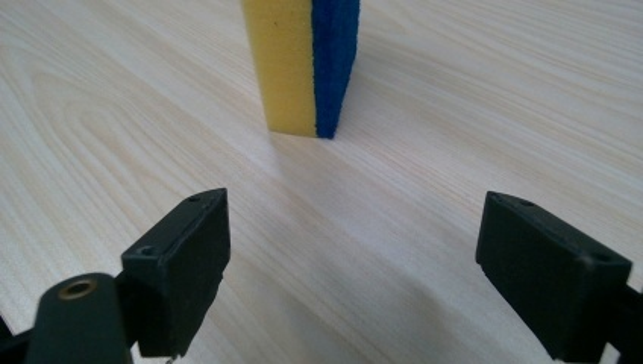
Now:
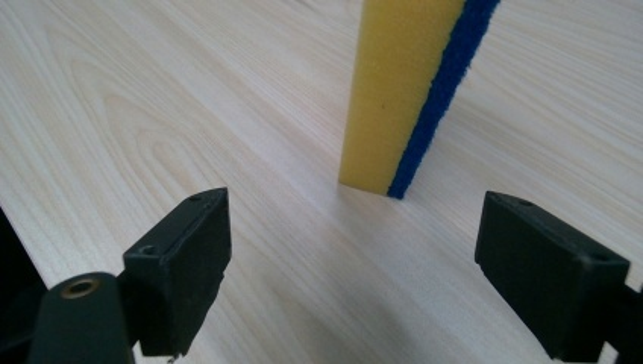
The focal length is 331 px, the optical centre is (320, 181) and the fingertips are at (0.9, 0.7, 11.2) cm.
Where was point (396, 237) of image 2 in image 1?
[337, 181]
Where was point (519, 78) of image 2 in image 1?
[453, 20]
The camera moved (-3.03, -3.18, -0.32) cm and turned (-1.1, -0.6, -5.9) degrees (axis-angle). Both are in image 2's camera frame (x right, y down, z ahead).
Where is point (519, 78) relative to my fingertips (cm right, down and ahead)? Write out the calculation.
Match in image 1: (453, 20)
Lens distortion: small
With the camera's turn undone = (453, 20) rotated by (1.1, 0.6, 5.9) degrees = (475, 26)
Shift in y = 26 - 78 = -52 px
Pixels from centre = 26 - 181 = -155 px
Depth = (focal length * move down - pixels from centre * move ahead) / shift = (331 * (-3.18) - (-155) * (-0.32)) / (-52) = (-1052.58 - 49.6) / (-52) = -1102.18 / (-52) = 21.2 cm
Right of the camera = (x - centre x) * depth / focal length = (519 - 320) * 21.2 / 331 = 12.7 cm
Down from the camera = (y - centre y) * depth / focal length = (78 - 181) * 21.2 / 331 = -6.6 cm
From the fingertips = (right, down, depth) - fingertips = (12.7, -6.6, 21.2) - (0.9, 0.7, 11.2) = (11.8, -7.3, 10.0) cm
Is that point where the fingertips would close? no
